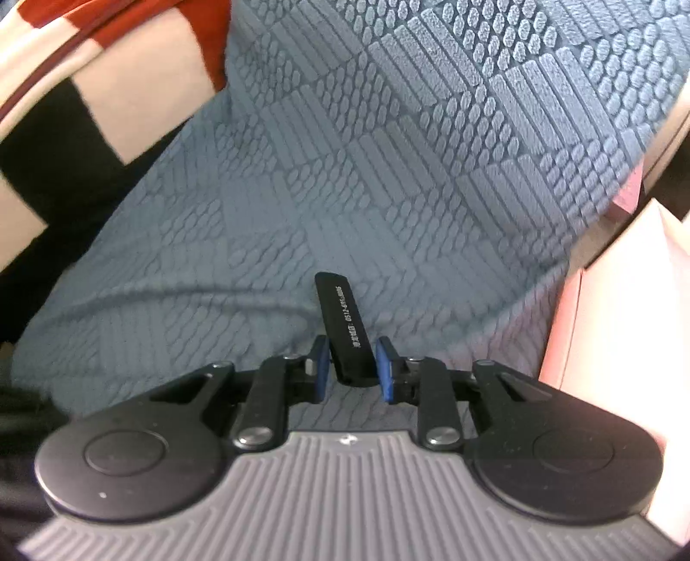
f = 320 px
Question: How far does the camera sit from the surface at 319,26?
a. 1199 millimeters b. 330 millimeters c. 629 millimeters d. 173 millimeters
Answer: d

Question: Camera distance of the surface at 206,416?
a. 41 millimeters b. 64 millimeters
Answer: b

Question: What's the distance between the surface at 320,100 and the surface at 468,122?
a. 113 millimeters b. 61 millimeters
Answer: a

Question: distance camera the surface at 468,122
a. 174 millimeters b. 92 millimeters
Answer: a

Question: What distance is there between the surface at 500,300 and the surface at 273,371?
a. 356 millimeters b. 170 millimeters c. 81 millimeters
Answer: b

Question: If you stretched a string from the surface at 344,355 straight to the surface at 206,416, how long would it be?
a. 147 millimeters b. 19 millimeters c. 75 millimeters d. 38 millimeters
Answer: c

Question: How much distance separates the camera from the surface at 344,355?
a. 132 millimeters b. 210 millimeters
Answer: a

Question: How far from the camera would you say the surface at 273,371 is?
a. 50 millimeters b. 142 millimeters c. 84 millimeters d. 240 millimeters
Answer: c

